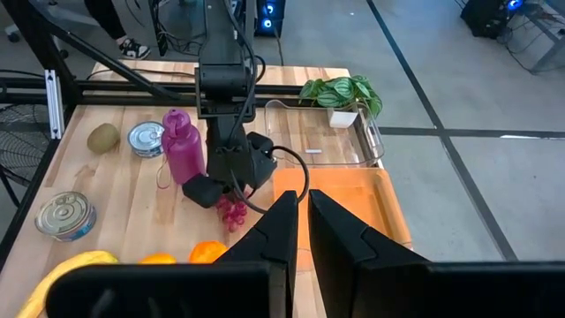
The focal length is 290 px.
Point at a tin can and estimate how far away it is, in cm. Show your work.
Location: (65, 217)
Opposite edges: (50, 201), (83, 235)
Span in pixels = sqrt((83 - 50)^2 + (235 - 201)^2) = 47 px
Real span: about 8.8 cm
Depth = focal length * real span / span in pixels = 290 * 8.8 / 47 = 54.3 cm
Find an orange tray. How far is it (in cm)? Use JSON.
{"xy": [359, 188], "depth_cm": 67.1}
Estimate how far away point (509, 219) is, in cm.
165.6
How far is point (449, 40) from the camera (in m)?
2.814
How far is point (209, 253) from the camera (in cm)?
49.2
